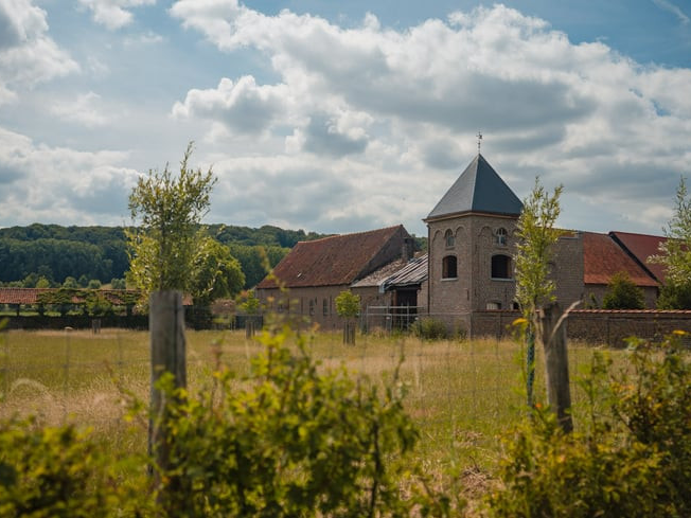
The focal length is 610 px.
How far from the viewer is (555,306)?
4828mm

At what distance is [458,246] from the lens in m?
32.3

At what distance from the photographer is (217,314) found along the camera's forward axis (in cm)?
508

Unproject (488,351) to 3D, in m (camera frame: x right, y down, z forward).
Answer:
(4.67, 3.02, 20.32)

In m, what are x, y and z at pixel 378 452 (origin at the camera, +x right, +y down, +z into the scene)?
(0.16, 0.92, 2.92)

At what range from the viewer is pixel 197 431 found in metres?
2.68

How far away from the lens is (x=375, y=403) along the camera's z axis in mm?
2891

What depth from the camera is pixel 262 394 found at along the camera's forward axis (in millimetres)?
2771

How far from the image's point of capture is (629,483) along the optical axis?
358 centimetres

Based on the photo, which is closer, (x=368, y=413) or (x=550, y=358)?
(x=368, y=413)

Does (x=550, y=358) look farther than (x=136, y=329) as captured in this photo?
No

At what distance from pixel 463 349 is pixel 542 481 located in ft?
61.0

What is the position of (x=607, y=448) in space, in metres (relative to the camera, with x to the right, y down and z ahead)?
(1.56, 1.13, 3.70)

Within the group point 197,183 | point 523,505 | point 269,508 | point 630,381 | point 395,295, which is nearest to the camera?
point 269,508

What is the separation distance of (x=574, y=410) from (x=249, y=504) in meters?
2.55

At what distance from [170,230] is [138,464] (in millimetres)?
19137

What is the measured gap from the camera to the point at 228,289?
64.6 metres

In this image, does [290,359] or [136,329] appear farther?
[136,329]

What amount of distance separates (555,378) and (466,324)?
2659 cm

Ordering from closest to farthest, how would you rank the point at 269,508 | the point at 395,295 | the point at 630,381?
the point at 269,508, the point at 630,381, the point at 395,295

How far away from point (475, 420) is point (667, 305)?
22917mm

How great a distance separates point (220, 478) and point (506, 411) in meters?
7.41

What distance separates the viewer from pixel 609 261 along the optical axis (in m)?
42.3
